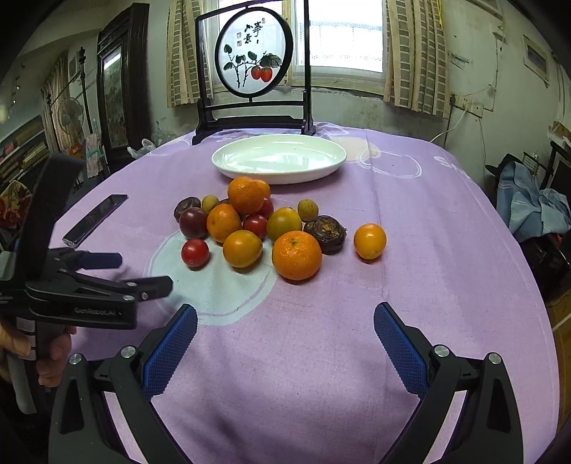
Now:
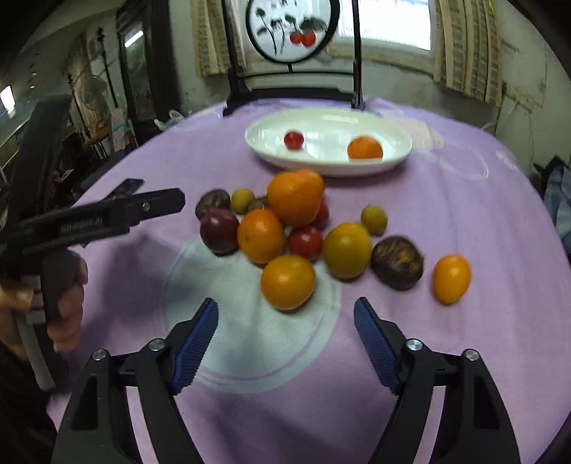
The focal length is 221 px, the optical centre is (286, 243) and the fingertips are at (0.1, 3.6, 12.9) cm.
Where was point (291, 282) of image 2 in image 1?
[243, 245]
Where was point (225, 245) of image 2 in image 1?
[197, 232]
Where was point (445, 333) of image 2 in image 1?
[369, 282]
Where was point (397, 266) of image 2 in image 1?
[321, 234]
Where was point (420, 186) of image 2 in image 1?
[353, 186]
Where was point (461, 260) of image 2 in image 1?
[377, 226]
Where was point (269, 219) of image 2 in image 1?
[229, 209]
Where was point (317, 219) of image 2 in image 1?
[264, 210]
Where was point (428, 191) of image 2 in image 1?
[359, 189]
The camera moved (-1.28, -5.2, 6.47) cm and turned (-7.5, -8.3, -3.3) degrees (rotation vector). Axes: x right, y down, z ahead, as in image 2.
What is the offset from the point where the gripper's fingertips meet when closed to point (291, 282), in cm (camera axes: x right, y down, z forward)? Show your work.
Match in image 1: (243, 245)
Lens distortion: small
Corrected for the turn = (243, 245) rotated by (7.5, 8.3, 3.3) degrees = (276, 215)
Parallax in y = 215 - 282 = -67 px
Pixels from centre = 215 - 243 = -28 px
Depth = (focal length * move down - pixels from centre * move ahead) / parallax = (221 * (-5.2) - (-28) * 6.47) / (-67) = (-1149.2 - (-181.16)) / (-67) = -968.04 / (-67) = 14.4 cm
Right of the camera = (x - centre x) * depth / focal length = (291 - 286) * 14.4 / 221 = 0.3 cm
Down from the camera = (y - centre y) * depth / focal length = (282 - 243) * 14.4 / 221 = 2.5 cm
Offset = (right, down, depth) - fingertips = (0.3, 2.5, 14.4) - (0.1, 3.6, 12.9) = (0.2, -1.1, 1.5) cm
Would the fingertips close on that exact spot? no
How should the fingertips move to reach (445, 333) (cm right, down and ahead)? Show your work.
Match in image 1: (369, 282)
Lens distortion: too large to triangulate
Depth by eye ~ 12.4 cm
Right of the camera ~ 12.0 cm
Down from the camera ~ 6.9 cm
Offset = (right, down, depth) - fingertips = (12.0, 6.9, 12.4) - (0.1, 3.6, 12.9) = (11.9, 3.3, -0.5) cm
Would the fingertips close on that exact spot? no
